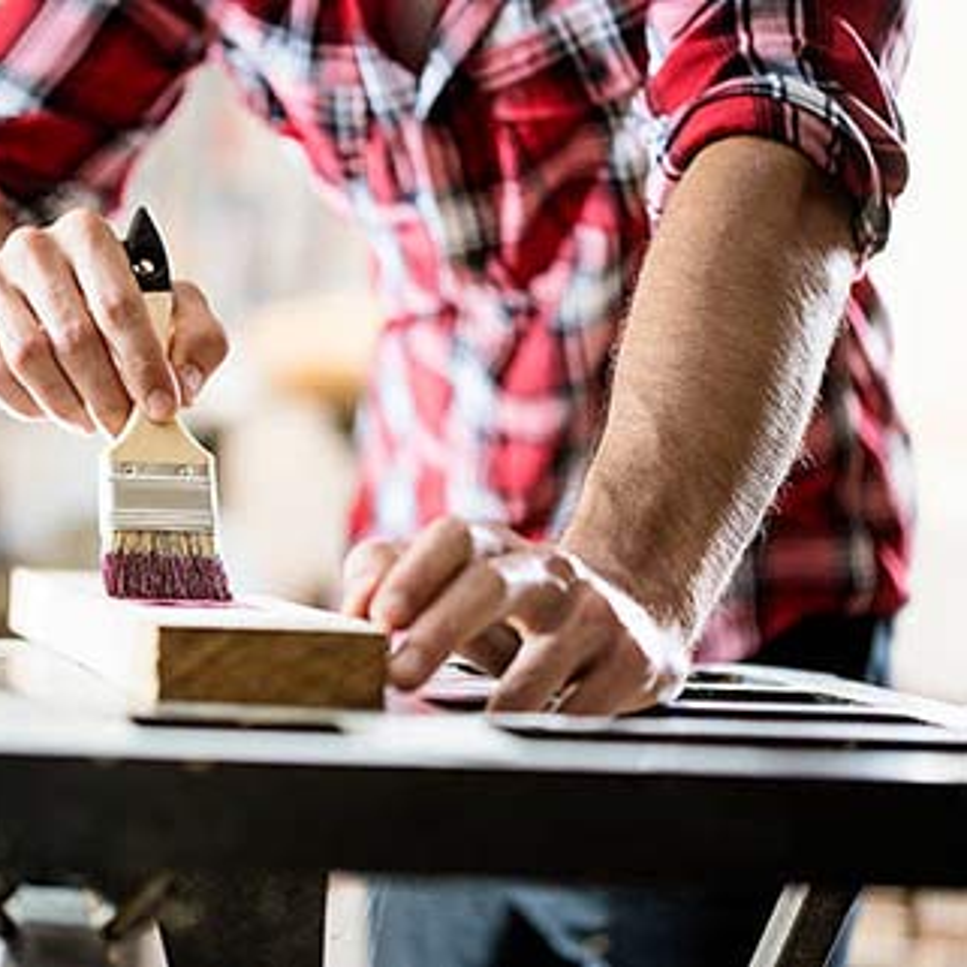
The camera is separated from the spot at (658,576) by 1.8 m.
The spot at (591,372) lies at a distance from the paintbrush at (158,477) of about 0.5 m.
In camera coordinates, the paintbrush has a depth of 1.8 m.
